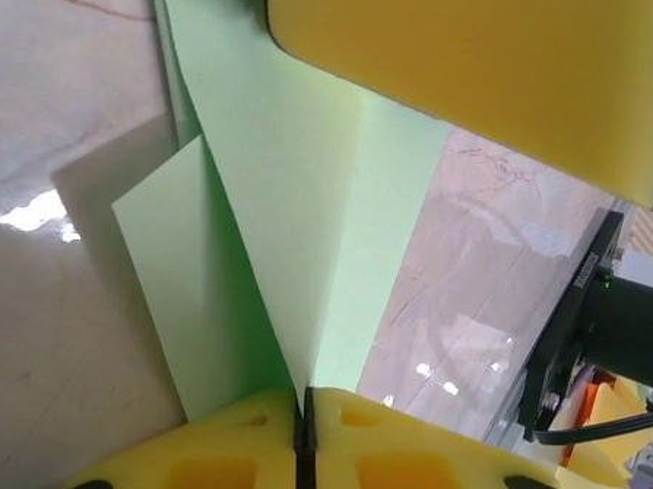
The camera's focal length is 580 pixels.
1. how much to nudge the hand left or right for the paper at (177, 221)
Give it in cm.
left by 1.5
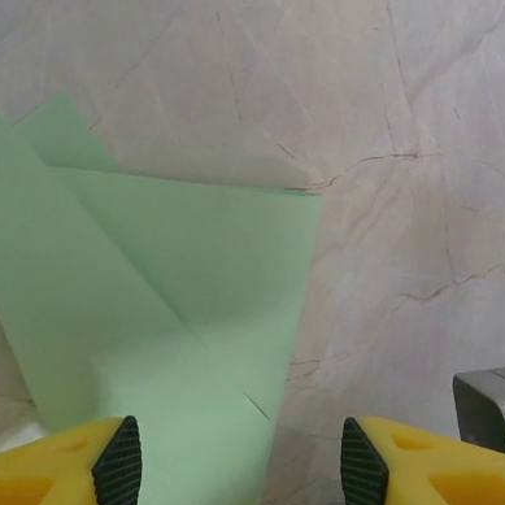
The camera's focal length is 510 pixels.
2. how much to nudge the hand left or right for the thin pale green paper sheet at (143, 356)
Give it in cm.
left by 2.0
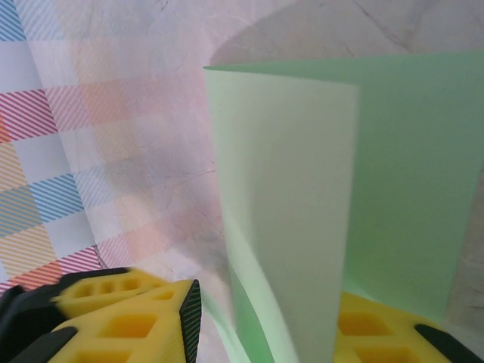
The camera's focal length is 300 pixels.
3. how much to nudge the hand left or right for the thin pale green paper sheet at (420, 147)
Give it in cm.
right by 4.2
